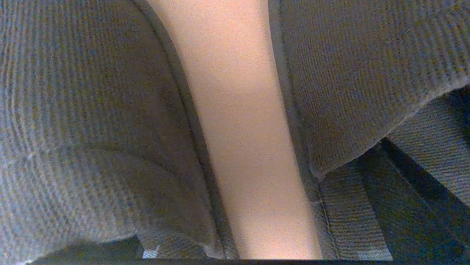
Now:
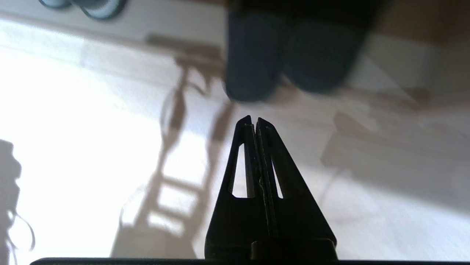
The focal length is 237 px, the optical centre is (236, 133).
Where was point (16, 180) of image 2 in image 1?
out of view
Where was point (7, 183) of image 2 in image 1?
out of view
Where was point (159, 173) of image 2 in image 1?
out of view
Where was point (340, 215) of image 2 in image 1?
out of view
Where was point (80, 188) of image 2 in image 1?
out of view
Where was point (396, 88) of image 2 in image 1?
out of view
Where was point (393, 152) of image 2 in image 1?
out of view
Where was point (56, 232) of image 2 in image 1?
out of view
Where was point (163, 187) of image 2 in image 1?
out of view
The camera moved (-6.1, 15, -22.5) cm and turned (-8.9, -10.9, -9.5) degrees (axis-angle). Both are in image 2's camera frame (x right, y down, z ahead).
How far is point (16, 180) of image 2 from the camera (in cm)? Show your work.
In image 1: out of view, so can't triangulate
Estimated depth ≈ 50.6 cm
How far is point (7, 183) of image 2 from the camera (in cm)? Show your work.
In image 1: out of view, so can't triangulate
Estimated depth ≈ 51.1 cm
